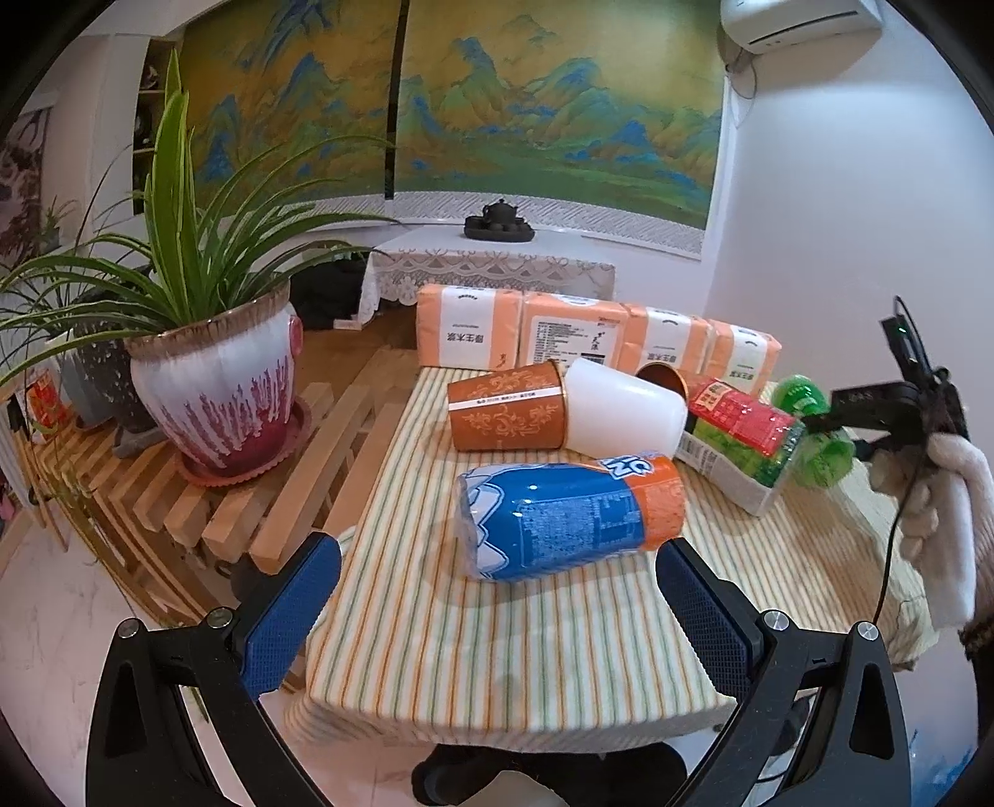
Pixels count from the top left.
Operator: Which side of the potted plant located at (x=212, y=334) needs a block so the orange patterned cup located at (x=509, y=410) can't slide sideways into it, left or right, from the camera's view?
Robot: right
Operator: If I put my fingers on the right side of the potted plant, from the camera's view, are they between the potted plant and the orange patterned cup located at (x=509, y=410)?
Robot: yes
